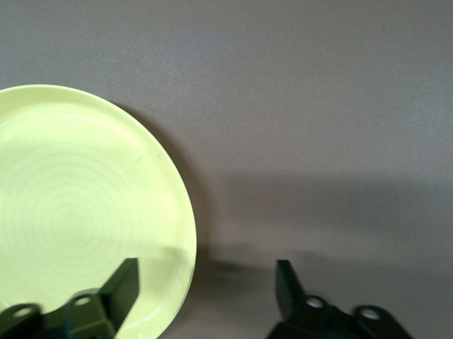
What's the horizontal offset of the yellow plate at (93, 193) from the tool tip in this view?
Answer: 7.8 centimetres left.
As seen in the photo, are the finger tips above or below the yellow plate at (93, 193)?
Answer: Below.
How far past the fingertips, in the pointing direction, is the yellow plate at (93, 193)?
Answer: 2.2 centimetres.
